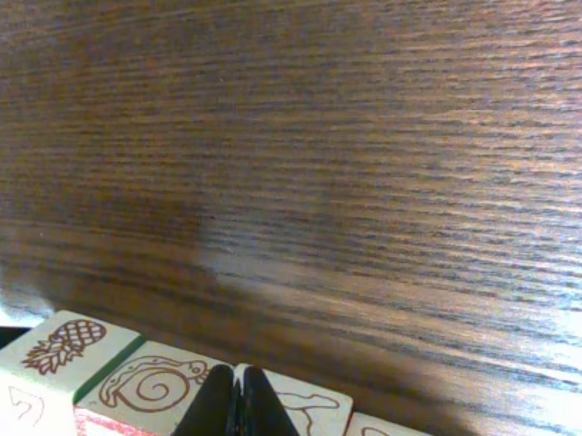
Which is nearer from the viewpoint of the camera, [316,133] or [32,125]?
[316,133]

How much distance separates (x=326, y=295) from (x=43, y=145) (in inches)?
3.46

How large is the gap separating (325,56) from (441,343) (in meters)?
0.065

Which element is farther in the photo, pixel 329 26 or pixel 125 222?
pixel 125 222

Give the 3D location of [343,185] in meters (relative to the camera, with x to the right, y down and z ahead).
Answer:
(0.011, -0.007, 0.100)

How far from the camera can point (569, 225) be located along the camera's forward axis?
9.0 centimetres

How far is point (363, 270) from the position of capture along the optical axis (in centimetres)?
10.5

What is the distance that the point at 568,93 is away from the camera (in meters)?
0.084

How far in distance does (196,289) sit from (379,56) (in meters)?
0.071

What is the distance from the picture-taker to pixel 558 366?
3.85 inches

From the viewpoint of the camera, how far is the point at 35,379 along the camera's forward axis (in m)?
0.109

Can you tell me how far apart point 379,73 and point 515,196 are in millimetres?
34

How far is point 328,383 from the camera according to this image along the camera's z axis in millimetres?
116

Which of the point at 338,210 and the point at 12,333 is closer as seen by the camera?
the point at 338,210

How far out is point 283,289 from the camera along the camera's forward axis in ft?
0.368

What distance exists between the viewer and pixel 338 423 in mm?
107

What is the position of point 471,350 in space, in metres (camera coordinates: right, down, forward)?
(0.037, 0.028, 0.102)

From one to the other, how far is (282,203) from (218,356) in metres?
0.049

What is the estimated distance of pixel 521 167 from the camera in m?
0.089

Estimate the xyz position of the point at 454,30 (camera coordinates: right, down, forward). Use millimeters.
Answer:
(29, -33, 86)

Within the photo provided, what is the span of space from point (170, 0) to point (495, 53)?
0.219 feet
